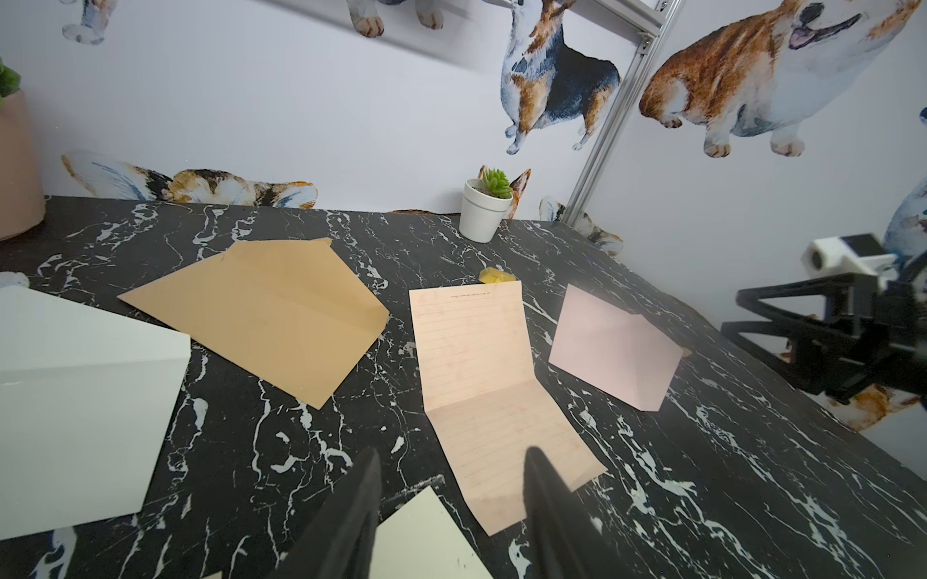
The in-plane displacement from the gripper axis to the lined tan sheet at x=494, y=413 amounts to 4cm to the right and 15cm down.
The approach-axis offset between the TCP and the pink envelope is 29cm.
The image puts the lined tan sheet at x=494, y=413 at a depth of 31cm.
